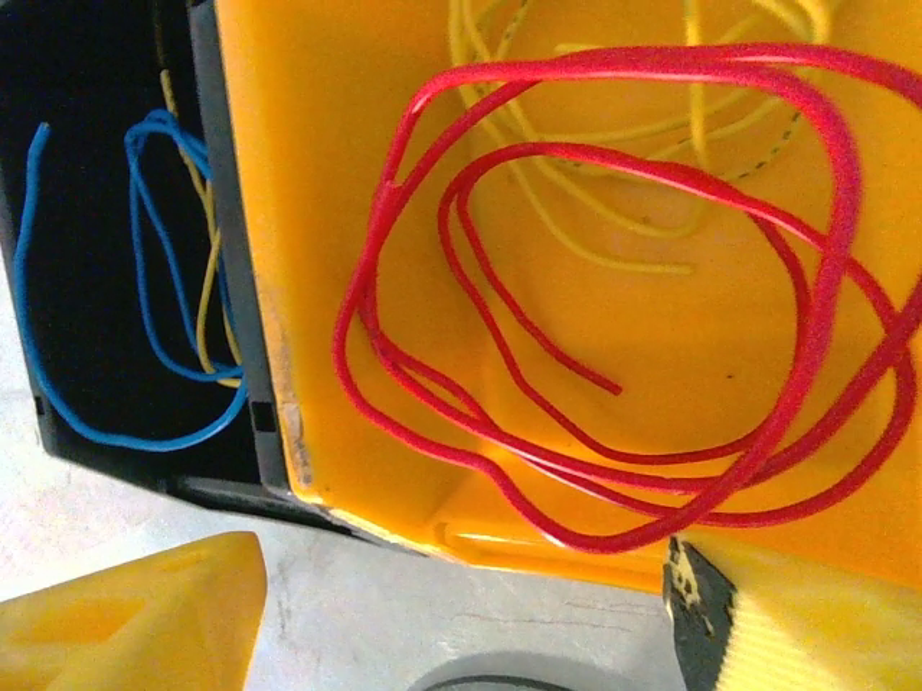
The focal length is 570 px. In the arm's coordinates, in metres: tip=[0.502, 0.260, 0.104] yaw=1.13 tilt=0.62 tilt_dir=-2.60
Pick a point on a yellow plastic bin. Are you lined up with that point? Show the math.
Yellow plastic bin: at (333, 216)
Where the gripper would land if it went straight down: (600, 443)
Error right in the picture ~ -0.040 m
Error up in the picture ~ 0.060 m
Picture right, in the arm's axes = (cos(yaw), sin(yaw)) = (cos(1.13), sin(1.13)) = (0.427, 0.904)
Picture up, in the arm's axes = (-sin(yaw), cos(yaw)) = (-0.904, 0.427)
Move = error right * picture right + error up * picture up = -0.040 * (0.427, 0.904) + 0.060 * (-0.904, 0.427) = (-0.071, -0.011) m
Goal = tip + move = (0.502, 0.260) + (-0.071, -0.011) = (0.431, 0.249) m
Distance to move = sqrt((-0.071)**2 + (-0.011)**2) = 0.072 m
Lined up (within 0.02 m)? 0.072 >= 0.02, so no
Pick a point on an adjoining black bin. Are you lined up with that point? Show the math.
Adjoining black bin: at (79, 216)
Where the gripper would land if it went straight down: (600, 443)
Error right in the picture ~ -0.161 m
Error up in the picture ~ 0.069 m
Picture right, in the arm's axes = (cos(yaw), sin(yaw)) = (cos(1.13), sin(1.13)) = (0.427, 0.904)
Picture up, in the arm's axes = (-sin(yaw), cos(yaw)) = (-0.904, 0.427)
Move = error right * picture right + error up * picture up = -0.161 * (0.427, 0.904) + 0.069 * (-0.904, 0.427) = (-0.131, -0.116) m
Goal = tip + move = (0.502, 0.260) + (-0.131, -0.116) = (0.371, 0.144) m
Distance to move = sqrt((-0.131)**2 + (-0.116)**2) = 0.175 m
Lined up (within 0.02 m)? 0.175 >= 0.02, so no
